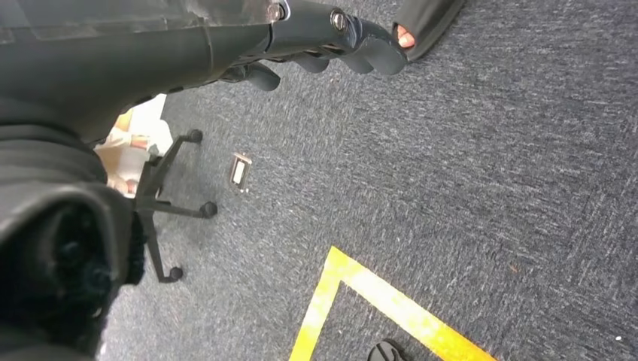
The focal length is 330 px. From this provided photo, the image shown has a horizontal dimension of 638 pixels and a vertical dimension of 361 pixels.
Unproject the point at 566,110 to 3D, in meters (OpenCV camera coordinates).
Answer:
(0.345, -0.100, 0.449)

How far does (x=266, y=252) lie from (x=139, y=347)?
853mm

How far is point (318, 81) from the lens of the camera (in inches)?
30.32

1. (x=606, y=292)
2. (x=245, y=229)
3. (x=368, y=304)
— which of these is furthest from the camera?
(x=245, y=229)

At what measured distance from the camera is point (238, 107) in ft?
3.199

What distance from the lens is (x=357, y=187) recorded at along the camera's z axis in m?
0.669

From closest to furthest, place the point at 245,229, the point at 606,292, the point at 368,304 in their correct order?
1. the point at 606,292
2. the point at 368,304
3. the point at 245,229

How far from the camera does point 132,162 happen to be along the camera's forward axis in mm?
1366

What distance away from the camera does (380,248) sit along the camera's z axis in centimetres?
61.9

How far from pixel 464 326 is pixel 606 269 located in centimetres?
20.3

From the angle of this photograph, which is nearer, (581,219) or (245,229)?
(581,219)

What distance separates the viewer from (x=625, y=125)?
1.340 feet

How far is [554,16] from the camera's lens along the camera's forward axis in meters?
0.470

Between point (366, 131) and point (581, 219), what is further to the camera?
point (366, 131)

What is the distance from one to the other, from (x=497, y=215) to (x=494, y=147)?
0.345ft

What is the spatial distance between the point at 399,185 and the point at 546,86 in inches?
10.60

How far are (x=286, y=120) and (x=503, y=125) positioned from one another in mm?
499

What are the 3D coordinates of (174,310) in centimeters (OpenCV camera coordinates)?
(-49.5, 44.1, 111.3)

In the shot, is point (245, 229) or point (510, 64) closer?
point (510, 64)

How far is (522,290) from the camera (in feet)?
1.508

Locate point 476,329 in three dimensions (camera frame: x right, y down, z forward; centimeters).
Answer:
(24.0, 22.4, 49.3)

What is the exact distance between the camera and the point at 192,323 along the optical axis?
40.59 inches

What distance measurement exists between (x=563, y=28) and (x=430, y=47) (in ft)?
0.646
